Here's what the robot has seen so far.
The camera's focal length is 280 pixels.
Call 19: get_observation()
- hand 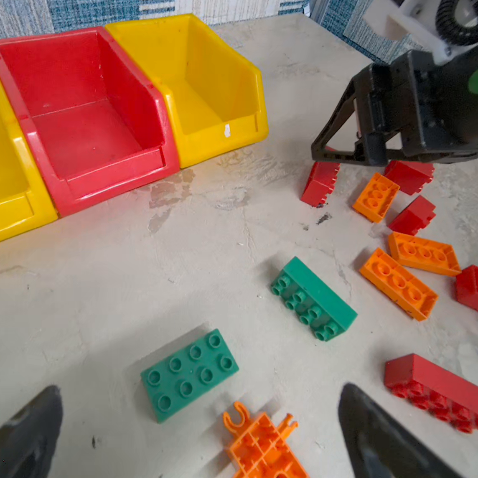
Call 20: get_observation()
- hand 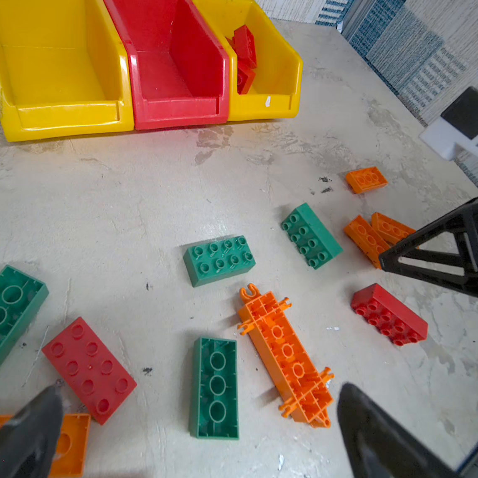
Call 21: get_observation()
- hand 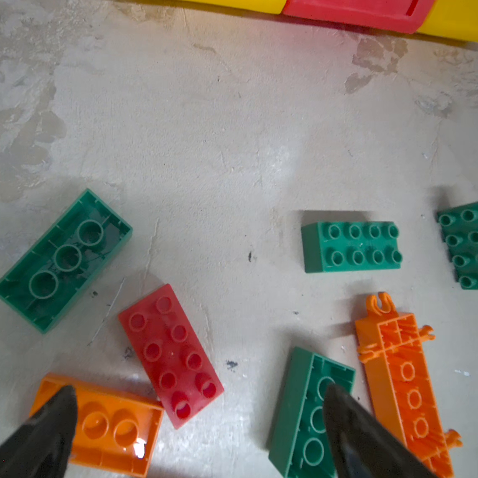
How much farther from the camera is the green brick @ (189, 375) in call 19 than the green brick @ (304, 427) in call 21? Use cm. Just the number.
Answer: 3.0
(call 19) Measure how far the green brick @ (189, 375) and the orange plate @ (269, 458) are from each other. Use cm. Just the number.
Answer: 6.7
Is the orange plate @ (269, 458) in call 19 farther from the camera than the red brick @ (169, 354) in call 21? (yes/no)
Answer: yes
